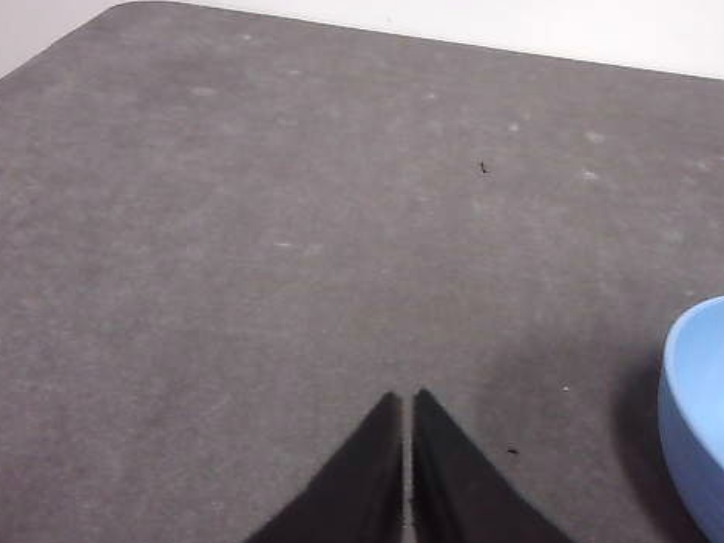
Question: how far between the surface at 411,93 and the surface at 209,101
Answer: I get 6.4 inches.

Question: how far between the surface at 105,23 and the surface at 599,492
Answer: I get 22.4 inches.

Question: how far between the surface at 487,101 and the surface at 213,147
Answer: I get 9.4 inches.

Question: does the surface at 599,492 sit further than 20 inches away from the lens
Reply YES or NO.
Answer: NO.

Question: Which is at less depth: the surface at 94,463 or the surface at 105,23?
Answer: The nearer one is the surface at 94,463.

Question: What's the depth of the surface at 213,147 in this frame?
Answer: 18.0 inches or so.

